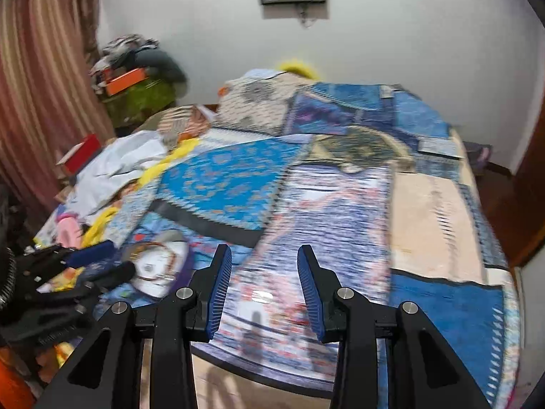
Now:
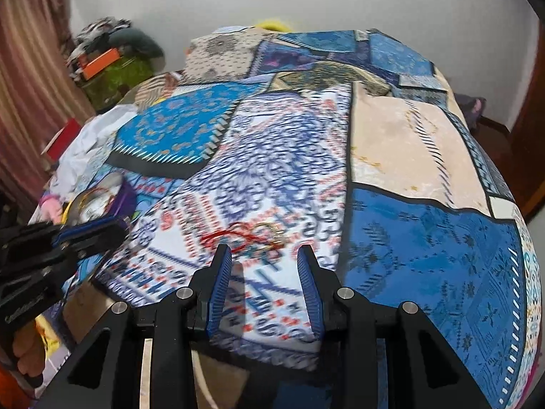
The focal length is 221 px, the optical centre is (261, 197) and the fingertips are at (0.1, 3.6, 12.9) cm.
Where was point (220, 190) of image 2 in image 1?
[296, 272]
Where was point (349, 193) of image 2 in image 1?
[391, 278]
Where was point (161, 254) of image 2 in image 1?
[248, 323]
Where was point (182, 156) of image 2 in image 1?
[238, 220]
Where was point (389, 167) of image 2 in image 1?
[417, 253]
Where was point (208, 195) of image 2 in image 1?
[287, 277]
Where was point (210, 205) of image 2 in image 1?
[288, 285]
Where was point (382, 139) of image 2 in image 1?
[412, 225]
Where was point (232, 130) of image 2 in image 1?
[285, 201]
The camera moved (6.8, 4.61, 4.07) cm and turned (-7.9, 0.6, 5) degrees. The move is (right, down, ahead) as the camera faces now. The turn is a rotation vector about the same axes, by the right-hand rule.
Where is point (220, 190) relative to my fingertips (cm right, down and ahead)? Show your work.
Same point in image 1: (296, 272)
Lens distortion: small
Without the rotation = (296, 272) rotated by (7.9, -0.6, -5) degrees = (297, 236)
Parallax in x = 297 - 220 = 77 px
Pixels from centre = 297 - 261 = 36 px
Depth = (focal length * move right - pixels from centre * move ahead) / parallax = (221 * 6.8 - 36 * 4.07) / 77 = (1502.8 - 146.52) / 77 = 1356.28 / 77 = 17.6 cm
Right of the camera = (x - centre x) * depth / focal length = (220 - 261) * 17.6 / 221 = -3.3 cm
Down from the camera = (y - centre y) * depth / focal length = (190 - 197) * 17.6 / 221 = -0.6 cm
From the fingertips = (right, down, depth) - fingertips = (-3.3, -0.6, 17.6) - (0.1, 3.6, 12.9) = (-3.4, -4.2, 4.7) cm
Between the fingers? no
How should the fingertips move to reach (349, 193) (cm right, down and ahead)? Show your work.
Same point in image 1: (391, 278)
Lens distortion: too large to triangulate
Depth ~ 14.9 cm
Right of the camera ~ 6.3 cm
Down from the camera ~ -0.3 cm
From the fingertips = (right, down, depth) - fingertips = (6.3, -0.3, 14.9) - (0.1, 3.6, 12.9) = (6.2, -3.9, 2.0) cm
Between the fingers? no
